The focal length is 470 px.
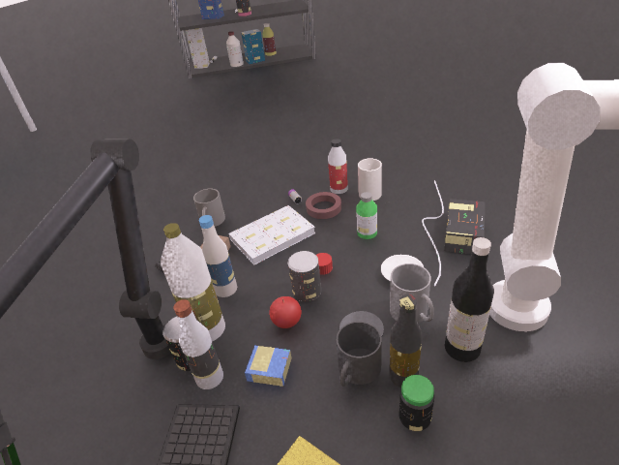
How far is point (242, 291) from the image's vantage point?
1.210 m

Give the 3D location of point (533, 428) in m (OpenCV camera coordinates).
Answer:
(0.417, 0.365, 0.863)

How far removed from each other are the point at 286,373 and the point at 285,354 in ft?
0.133

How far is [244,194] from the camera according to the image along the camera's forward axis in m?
1.560

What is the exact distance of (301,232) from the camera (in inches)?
52.52

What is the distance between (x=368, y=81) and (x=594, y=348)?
1.590 metres

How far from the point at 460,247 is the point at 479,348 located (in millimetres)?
336

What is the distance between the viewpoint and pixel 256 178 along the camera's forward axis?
1628 millimetres

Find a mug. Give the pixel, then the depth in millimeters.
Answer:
(359,345), 1027 millimeters

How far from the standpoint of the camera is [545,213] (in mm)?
860

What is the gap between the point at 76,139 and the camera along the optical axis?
199.9cm

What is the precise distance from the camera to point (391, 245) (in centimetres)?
129.4

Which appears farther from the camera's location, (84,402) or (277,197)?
(277,197)

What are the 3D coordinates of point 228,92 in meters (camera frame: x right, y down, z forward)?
(-0.391, -0.677, 2.258)

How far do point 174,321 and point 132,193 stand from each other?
0.941 feet

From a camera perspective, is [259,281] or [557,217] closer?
[557,217]

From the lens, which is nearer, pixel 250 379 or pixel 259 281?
pixel 250 379

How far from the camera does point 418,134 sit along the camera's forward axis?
5.811ft

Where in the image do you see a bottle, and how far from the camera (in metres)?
[470, 306], 0.879 metres
